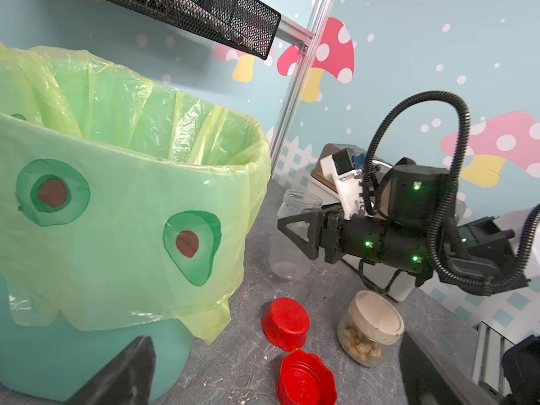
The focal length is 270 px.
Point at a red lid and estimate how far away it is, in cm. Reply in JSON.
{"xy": [287, 320], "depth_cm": 39.7}
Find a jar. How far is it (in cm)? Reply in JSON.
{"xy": [371, 327], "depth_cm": 38.9}
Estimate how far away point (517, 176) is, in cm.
57.6
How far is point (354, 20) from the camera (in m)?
0.77
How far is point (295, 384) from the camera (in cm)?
34.7
